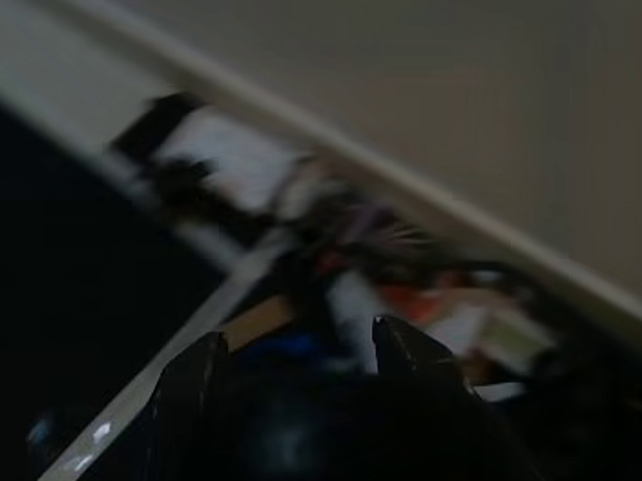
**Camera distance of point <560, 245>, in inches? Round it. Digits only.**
31

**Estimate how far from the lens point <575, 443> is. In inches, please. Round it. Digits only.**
30

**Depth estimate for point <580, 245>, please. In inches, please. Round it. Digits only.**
30

